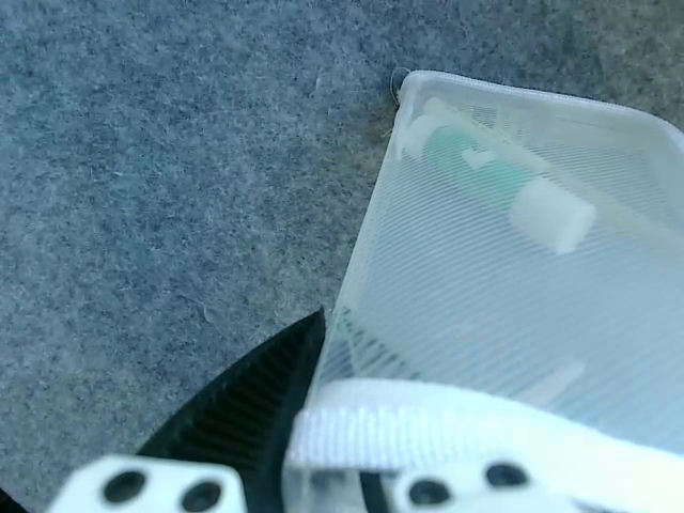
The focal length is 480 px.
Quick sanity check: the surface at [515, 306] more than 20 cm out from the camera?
Yes.
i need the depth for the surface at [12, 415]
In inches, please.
About 9.9 in.
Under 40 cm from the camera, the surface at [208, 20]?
Yes.
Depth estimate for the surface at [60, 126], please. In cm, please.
About 23.5 cm.
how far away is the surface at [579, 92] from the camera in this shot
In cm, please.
About 25.6 cm.
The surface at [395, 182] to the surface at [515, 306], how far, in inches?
About 3.5 in.
